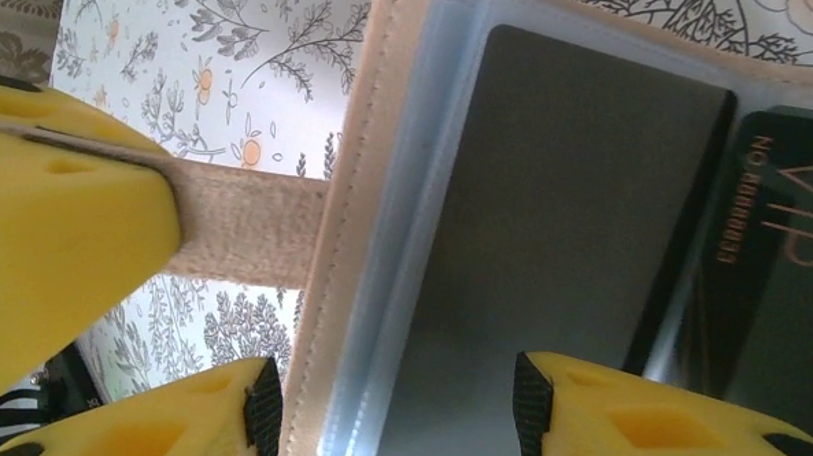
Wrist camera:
Suppose the frame gets spun around a half turn. Would the tan strap at [244, 230] then be to the right or left of the dark card at [566, 259]? Answer: Right.
If the dark card at [566, 259] were moved to the other side of the tan strap at [244, 230], which way would it travel in the picture, right or left? Answer: Left.
